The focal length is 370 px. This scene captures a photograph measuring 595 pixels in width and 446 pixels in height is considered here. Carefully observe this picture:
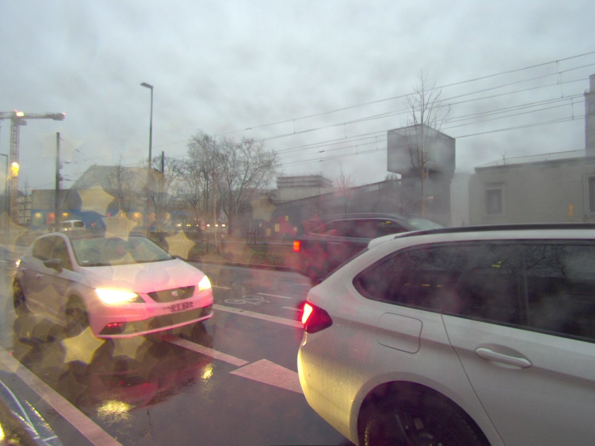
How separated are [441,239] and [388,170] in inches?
1748

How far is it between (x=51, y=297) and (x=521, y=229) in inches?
235

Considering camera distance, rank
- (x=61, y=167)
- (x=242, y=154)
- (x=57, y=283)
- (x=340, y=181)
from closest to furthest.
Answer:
(x=57, y=283), (x=340, y=181), (x=61, y=167), (x=242, y=154)

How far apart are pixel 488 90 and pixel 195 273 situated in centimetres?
491

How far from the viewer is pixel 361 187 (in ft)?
156

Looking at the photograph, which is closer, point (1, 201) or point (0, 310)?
point (0, 310)

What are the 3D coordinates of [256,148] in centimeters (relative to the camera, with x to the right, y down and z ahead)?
(-882, -1544, 8001)

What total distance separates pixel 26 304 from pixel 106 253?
4.47ft

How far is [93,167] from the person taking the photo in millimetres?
37100

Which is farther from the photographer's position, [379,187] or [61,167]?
[379,187]

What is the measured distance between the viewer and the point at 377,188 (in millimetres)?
45794

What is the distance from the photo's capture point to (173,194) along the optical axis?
75856 mm

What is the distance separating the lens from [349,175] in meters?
25.8

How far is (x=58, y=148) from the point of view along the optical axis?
1364 inches

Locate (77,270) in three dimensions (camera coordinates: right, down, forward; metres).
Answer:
(-2.87, 0.61, 5.00)

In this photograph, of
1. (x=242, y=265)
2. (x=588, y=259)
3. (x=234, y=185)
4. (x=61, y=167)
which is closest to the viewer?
(x=588, y=259)

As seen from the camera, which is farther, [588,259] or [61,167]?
[61,167]

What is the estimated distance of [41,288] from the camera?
5573mm

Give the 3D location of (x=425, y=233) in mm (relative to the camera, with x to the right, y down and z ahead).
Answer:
(752, 58, 2141)

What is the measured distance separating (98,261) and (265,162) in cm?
7206

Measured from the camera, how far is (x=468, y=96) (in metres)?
1.99

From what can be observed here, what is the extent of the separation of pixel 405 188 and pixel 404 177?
4473 millimetres

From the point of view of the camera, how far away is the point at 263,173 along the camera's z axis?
3081 inches
